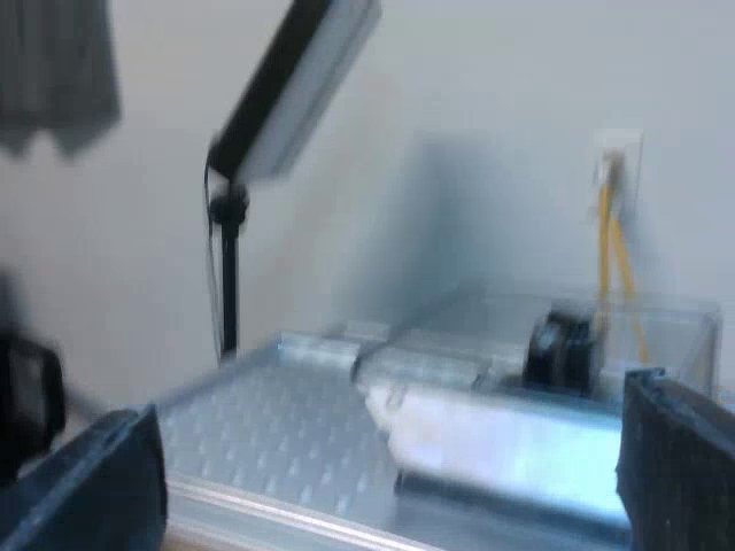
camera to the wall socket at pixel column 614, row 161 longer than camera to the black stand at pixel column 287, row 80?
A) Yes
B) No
A

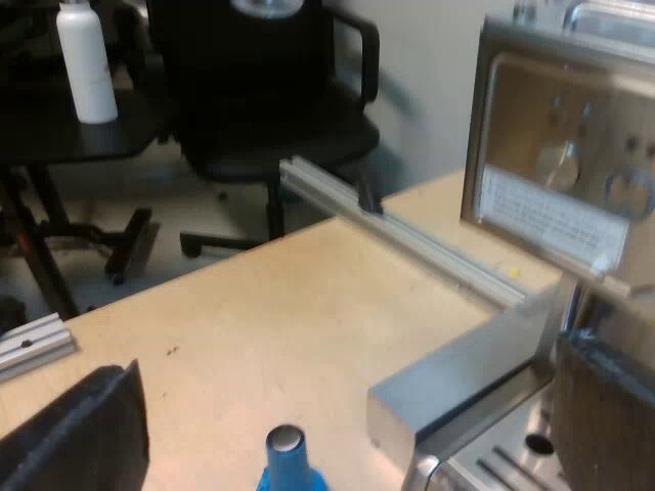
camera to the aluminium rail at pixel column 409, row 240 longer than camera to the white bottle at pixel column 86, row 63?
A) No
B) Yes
A

